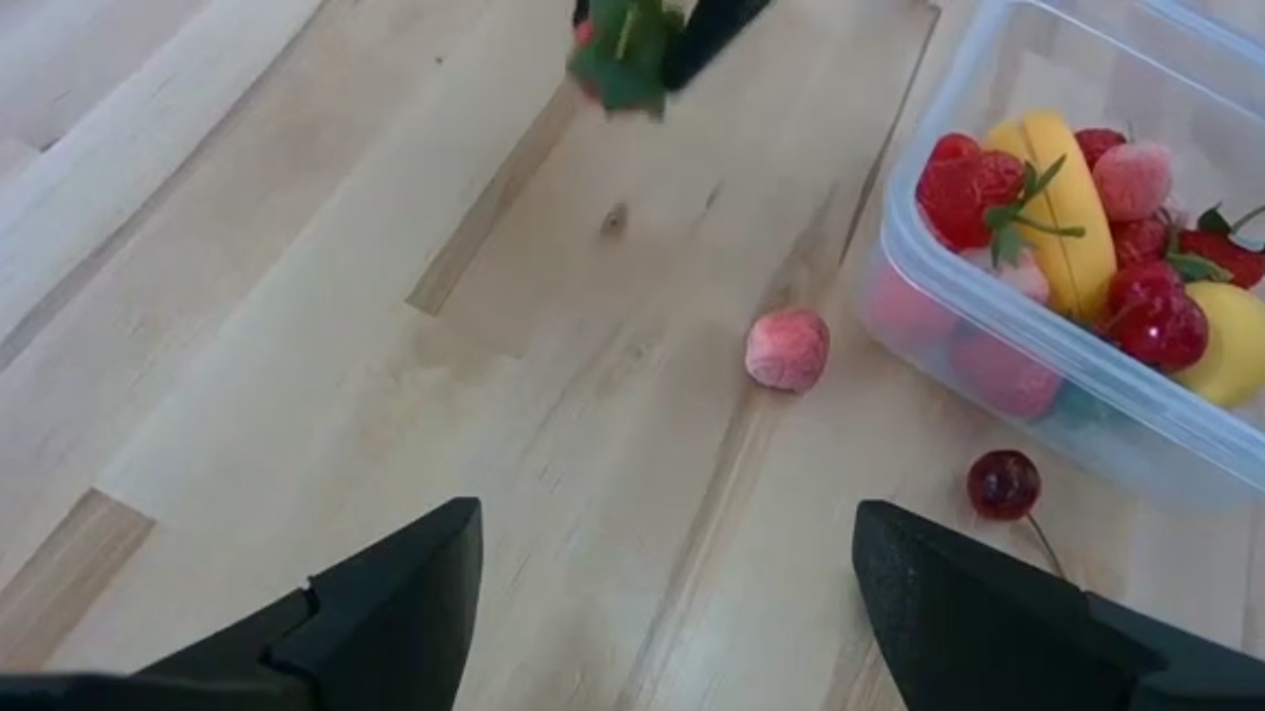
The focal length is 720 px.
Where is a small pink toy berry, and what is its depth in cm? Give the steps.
Pixel: (789, 338)
Edge pixels: (749, 342), (825, 354)
Size in the image = sqrt((825 - 749)**2 + (354 - 342)**2) = 77 px
Physical size ~ 2.5 cm
Depth = focal length * physical size / size in the image = 720 * 2.5 / 77 = 23.4 cm
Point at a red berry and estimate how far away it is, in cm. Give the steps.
Pixel: (1005, 482)
Edge pixels: (968, 485), (1040, 485)
Size in the image = 1040 - 968 = 72 px
Physical size ~ 2.2 cm
Depth = focal length * physical size / size in the image = 720 * 2.2 / 72 = 22.0 cm
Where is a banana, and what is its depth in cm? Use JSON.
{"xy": [1034, 135], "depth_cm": 26.3}
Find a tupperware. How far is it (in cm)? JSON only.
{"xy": [1215, 453], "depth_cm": 19.6}
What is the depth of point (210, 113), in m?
0.256
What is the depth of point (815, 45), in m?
0.319
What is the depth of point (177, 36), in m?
0.266
